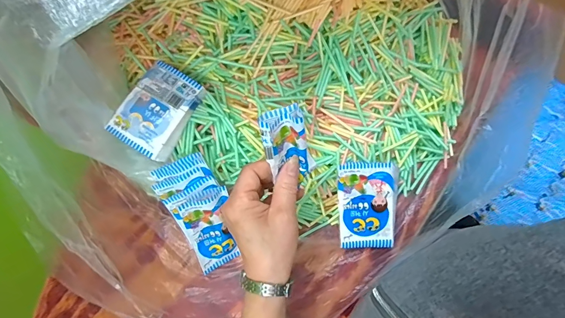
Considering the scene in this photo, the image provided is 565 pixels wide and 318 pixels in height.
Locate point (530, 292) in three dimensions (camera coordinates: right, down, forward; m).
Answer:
(0.147, 0.079, 0.203)

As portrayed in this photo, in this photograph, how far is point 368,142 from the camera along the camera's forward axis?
0.441 m

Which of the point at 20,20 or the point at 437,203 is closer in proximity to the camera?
the point at 20,20

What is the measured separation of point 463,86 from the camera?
0.464 metres

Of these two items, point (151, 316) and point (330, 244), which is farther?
point (330, 244)

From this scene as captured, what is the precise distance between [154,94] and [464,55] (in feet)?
1.286

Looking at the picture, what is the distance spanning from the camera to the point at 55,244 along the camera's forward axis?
1.033ft

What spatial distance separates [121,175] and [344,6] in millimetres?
342

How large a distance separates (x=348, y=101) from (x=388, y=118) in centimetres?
6.0

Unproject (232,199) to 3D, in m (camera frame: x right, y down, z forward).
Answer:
(-0.044, 0.036, 0.305)

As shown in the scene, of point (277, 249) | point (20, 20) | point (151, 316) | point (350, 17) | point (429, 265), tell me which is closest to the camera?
point (20, 20)

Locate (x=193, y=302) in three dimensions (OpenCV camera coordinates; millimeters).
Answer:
(-109, 176, 417)

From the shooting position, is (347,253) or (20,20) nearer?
(20,20)

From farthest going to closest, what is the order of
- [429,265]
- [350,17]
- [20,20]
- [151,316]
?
[350,17]
[151,316]
[429,265]
[20,20]

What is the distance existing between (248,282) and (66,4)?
0.248m

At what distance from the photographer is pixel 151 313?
0.373 meters

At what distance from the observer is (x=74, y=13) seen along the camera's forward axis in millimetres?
194

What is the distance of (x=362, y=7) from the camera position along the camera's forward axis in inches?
16.90

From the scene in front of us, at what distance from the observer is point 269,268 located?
300 mm

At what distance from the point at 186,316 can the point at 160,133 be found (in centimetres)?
21.9

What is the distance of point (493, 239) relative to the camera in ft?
0.781

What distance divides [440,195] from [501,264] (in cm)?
24.4

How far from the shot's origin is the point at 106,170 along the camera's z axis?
419mm
